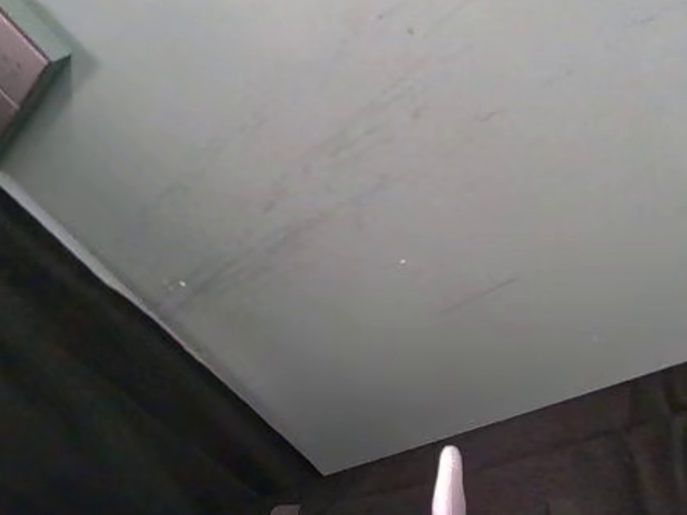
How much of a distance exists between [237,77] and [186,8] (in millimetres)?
85

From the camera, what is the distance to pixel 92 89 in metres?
0.772

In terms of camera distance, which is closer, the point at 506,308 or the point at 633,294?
the point at 633,294

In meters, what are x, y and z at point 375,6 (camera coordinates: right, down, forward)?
(0.033, -0.246, 0.611)

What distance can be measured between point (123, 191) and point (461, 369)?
1.723ft

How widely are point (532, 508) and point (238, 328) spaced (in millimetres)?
633

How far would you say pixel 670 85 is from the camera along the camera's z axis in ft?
1.830

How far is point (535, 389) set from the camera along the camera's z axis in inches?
31.79

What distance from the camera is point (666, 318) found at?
2.257 ft

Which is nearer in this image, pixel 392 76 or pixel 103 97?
pixel 392 76

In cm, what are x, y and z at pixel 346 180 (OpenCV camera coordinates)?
(0.5, -9.0, 72.7)

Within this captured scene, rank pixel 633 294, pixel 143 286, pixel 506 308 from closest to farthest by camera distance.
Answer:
pixel 633 294
pixel 506 308
pixel 143 286

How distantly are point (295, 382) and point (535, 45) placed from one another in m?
0.606

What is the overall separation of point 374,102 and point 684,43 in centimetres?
30.3

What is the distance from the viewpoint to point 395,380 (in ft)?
2.893

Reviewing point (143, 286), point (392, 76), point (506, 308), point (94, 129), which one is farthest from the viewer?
point (143, 286)

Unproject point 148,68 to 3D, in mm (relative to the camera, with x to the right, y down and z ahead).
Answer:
(-225, -218, 731)

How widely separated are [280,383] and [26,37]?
574 millimetres

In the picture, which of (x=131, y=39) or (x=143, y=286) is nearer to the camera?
(x=131, y=39)

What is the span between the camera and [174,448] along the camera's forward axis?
96.7 centimetres

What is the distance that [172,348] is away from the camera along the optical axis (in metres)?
0.944

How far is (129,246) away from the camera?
90.7 cm

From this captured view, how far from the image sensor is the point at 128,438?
937 millimetres
